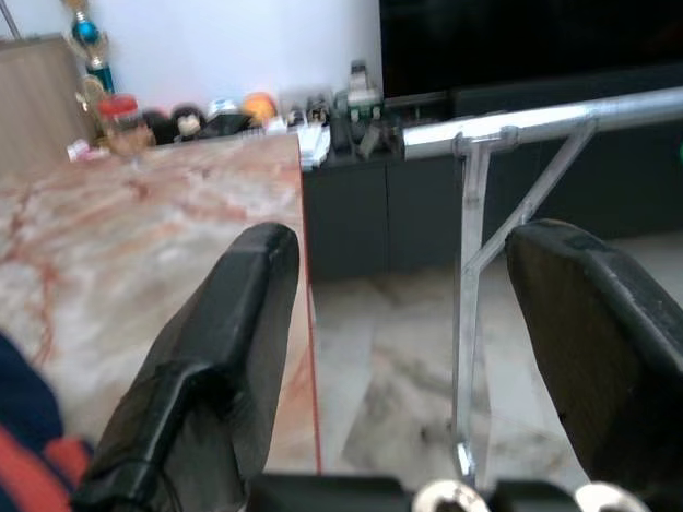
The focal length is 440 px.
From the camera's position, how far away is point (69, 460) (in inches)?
8.33

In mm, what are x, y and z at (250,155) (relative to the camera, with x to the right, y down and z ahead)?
(-124, -139, 603)

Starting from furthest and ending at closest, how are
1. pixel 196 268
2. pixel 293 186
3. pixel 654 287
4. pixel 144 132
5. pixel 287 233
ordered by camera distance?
1. pixel 144 132
2. pixel 293 186
3. pixel 196 268
4. pixel 287 233
5. pixel 654 287

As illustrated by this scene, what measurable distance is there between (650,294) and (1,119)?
3.811ft

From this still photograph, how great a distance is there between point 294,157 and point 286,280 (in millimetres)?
505

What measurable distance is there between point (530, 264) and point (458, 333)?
498mm

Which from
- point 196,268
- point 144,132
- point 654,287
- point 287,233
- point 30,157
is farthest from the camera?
point 144,132

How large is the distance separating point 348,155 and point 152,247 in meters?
0.720

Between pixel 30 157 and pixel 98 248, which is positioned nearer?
pixel 98 248

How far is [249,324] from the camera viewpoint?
0.205 ft

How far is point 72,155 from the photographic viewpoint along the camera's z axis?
1024mm

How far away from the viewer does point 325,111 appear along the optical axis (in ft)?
4.181

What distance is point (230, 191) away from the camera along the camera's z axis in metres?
0.496

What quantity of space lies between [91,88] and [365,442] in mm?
1157

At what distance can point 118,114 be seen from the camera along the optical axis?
1.123 m

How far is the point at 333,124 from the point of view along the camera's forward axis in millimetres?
1216

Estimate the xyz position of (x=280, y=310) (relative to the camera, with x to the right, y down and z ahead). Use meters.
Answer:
(-0.011, 0.010, 0.078)

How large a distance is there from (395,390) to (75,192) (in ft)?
2.922

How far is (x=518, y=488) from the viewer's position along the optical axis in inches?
2.09

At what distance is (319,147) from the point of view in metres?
1.042

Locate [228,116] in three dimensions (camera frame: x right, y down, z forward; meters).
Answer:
(-0.281, -0.351, 1.097)

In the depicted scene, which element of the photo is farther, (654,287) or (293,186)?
(293,186)

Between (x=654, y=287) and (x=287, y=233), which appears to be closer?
(x=654, y=287)
